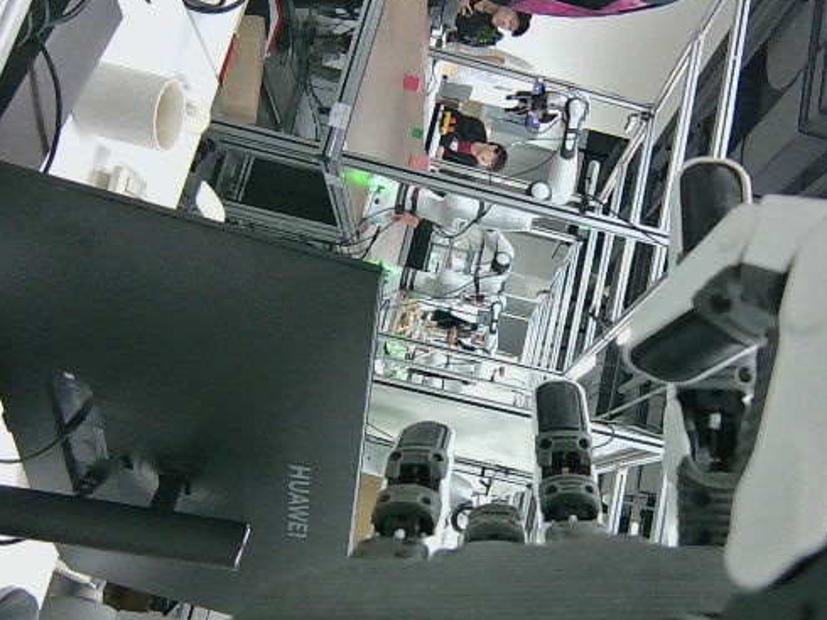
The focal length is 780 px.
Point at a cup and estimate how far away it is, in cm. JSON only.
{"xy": [127, 103], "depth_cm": 86.3}
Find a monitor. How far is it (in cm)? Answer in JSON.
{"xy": [216, 340], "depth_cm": 59.7}
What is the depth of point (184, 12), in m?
1.094
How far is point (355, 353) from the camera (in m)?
0.590
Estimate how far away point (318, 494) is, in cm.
69.7
